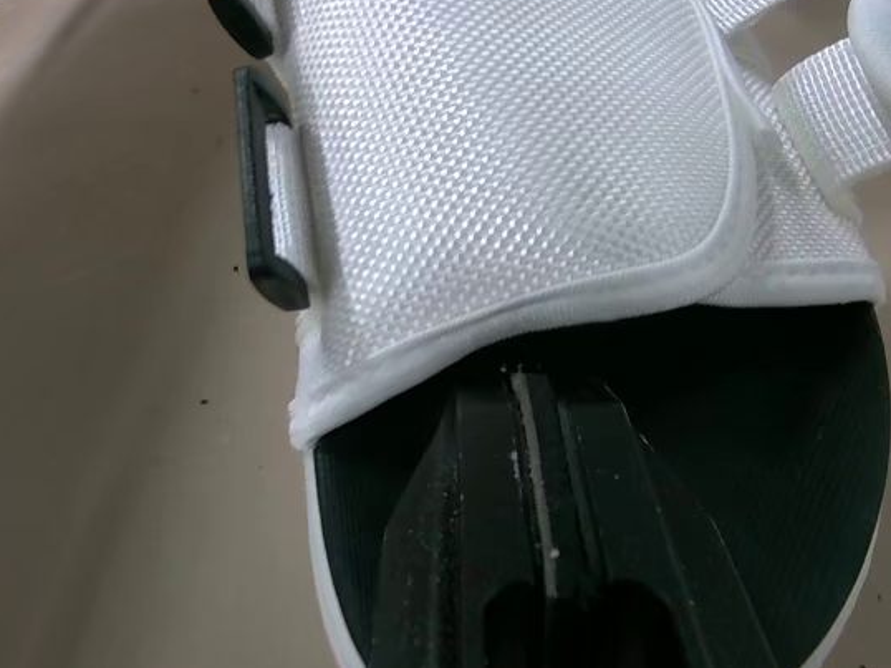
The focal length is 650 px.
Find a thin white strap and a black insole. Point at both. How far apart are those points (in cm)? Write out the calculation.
Thin white strap: at (852, 138), depth ≈ 10.2 cm
Black insole: at (762, 403), depth ≈ 10.3 cm
Gap in the image plane ≈ 4.4 cm
Depth gap = 10.3 − 10.2 = 0.1 cm
Distance = √(gap in the image plane² + depth gap²) = √(4.4² + 0.1²) = 4.4 cm
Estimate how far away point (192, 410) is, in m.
0.137
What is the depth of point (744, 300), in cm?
9.5
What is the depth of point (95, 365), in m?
0.143
